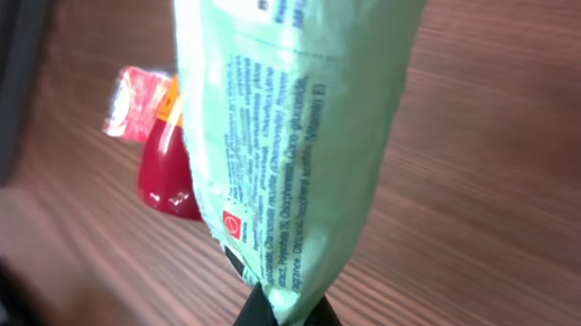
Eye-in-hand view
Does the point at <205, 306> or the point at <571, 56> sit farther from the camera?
the point at <205, 306>

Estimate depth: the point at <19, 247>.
approximately 0.422m

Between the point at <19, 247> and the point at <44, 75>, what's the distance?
approximately 0.203m

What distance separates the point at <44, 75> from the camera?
approximately 0.412m

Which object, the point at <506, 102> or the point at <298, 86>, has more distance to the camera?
the point at <506, 102>

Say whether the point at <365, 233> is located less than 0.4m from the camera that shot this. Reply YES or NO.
YES

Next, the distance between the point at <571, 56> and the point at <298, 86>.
approximately 0.157m

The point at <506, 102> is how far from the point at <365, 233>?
approximately 0.094m

